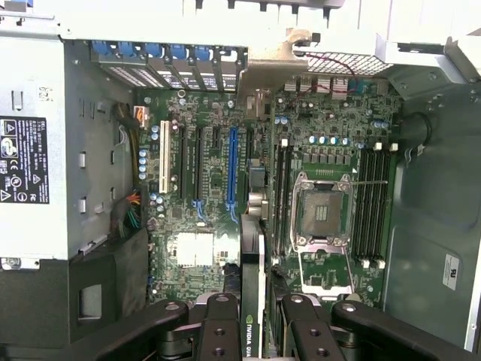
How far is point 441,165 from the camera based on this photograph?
28.8 cm

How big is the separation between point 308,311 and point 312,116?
29.4 cm

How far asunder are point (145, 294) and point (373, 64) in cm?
35.3

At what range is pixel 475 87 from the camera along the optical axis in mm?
237

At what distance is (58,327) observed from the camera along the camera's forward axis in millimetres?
231

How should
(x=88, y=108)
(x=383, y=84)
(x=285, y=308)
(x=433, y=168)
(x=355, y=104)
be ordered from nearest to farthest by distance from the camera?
1. (x=285, y=308)
2. (x=88, y=108)
3. (x=433, y=168)
4. (x=383, y=84)
5. (x=355, y=104)

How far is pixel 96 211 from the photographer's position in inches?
10.79

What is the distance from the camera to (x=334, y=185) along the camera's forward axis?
371 mm

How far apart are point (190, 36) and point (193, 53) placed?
3.7 cm

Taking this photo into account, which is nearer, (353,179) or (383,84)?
(383,84)

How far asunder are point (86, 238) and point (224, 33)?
0.664ft

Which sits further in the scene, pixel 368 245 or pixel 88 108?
pixel 368 245

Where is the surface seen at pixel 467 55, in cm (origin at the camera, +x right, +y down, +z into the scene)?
(16.8, -9.5, 21.6)

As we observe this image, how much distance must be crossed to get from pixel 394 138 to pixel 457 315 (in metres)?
0.206

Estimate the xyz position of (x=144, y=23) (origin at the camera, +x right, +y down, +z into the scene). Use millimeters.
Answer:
(-67, -112, 204)

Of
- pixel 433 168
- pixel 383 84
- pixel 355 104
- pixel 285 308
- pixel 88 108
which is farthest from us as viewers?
pixel 355 104

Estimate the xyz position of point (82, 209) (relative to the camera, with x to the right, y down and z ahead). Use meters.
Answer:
(-0.132, 0.021, 0.247)

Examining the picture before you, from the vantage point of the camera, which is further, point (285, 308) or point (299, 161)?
point (299, 161)

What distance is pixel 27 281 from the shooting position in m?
0.227

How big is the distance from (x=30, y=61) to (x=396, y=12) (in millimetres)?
407

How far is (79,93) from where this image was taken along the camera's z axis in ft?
0.763

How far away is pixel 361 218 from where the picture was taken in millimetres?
376

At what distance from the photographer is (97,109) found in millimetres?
266
